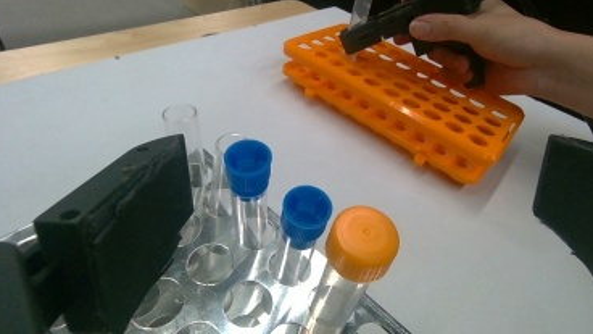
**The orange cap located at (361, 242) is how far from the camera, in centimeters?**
Approx. 10.2 cm

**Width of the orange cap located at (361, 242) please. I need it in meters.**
Approx. 0.020 m

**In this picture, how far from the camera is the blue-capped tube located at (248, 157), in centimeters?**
Approx. 12.6 cm

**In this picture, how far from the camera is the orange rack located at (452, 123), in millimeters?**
Approx. 317 mm

